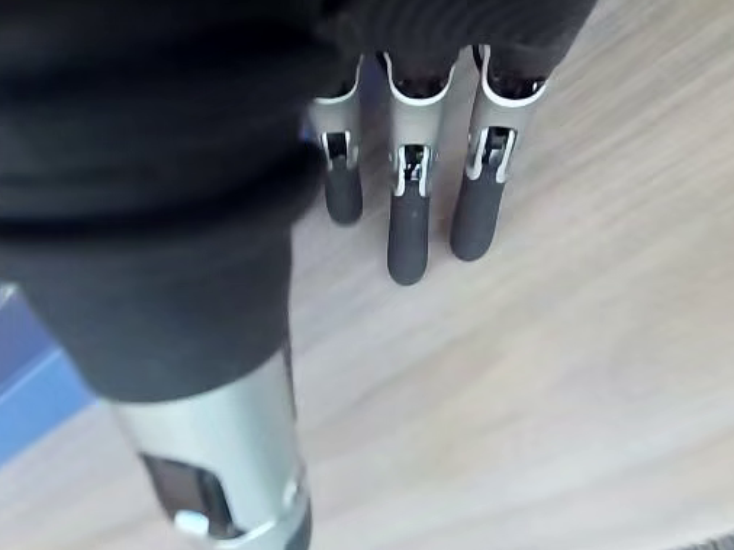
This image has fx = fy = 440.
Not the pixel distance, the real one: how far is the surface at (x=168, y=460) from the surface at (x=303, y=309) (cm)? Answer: 14.5 cm
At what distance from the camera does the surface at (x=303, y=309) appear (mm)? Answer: 196 mm
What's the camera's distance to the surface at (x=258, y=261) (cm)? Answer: 4.8 cm
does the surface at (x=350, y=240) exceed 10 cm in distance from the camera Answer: yes
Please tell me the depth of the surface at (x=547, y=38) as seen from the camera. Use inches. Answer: 2.3 in
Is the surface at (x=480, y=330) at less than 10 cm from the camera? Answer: no
